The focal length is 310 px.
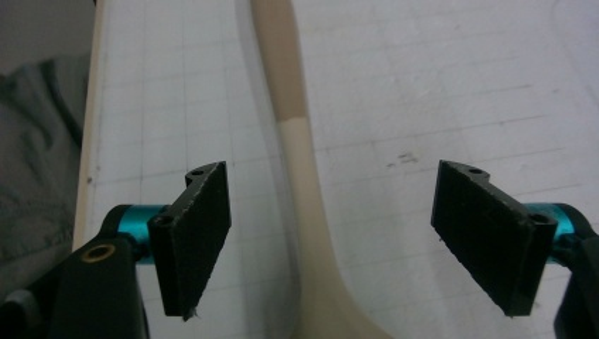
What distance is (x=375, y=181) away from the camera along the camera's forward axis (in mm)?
152

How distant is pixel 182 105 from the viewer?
0.167m

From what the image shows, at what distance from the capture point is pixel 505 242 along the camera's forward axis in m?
0.070

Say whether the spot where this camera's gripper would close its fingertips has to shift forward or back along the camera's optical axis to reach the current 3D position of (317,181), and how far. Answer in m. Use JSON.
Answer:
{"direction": "forward", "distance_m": 0.040}

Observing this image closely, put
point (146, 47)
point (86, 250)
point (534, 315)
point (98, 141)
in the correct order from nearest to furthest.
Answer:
point (86, 250), point (534, 315), point (98, 141), point (146, 47)

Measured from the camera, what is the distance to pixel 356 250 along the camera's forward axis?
0.461 feet

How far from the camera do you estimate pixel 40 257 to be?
0.236 metres

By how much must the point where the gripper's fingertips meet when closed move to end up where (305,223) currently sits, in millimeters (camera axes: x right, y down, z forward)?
(-6, 19, 32)

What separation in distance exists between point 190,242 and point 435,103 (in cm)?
14.7

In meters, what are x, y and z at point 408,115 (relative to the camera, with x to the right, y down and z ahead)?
(0.059, -0.029, 0.164)

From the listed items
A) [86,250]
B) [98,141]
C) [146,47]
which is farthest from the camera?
[146,47]

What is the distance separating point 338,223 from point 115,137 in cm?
12.4

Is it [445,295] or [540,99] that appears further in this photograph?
[540,99]

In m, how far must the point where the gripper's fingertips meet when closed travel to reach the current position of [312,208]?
0.037

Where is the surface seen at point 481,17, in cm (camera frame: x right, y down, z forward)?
(11.1, -9.3, 18.6)

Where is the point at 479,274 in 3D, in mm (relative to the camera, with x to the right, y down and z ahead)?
(46, 27, 78)

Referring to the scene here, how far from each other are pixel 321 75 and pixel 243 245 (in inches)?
3.96

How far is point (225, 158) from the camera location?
15.7cm

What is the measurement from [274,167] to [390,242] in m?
0.066

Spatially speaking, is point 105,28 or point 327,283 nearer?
point 327,283

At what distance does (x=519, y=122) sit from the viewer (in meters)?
0.162

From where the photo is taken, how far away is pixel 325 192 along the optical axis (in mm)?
150

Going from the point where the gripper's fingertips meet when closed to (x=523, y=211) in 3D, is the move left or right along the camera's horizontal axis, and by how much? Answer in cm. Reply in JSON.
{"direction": "right", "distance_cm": 4.1}

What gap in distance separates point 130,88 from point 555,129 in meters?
0.231

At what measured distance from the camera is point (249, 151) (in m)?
0.158

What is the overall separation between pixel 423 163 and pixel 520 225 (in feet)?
0.301

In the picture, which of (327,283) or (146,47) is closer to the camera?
(327,283)
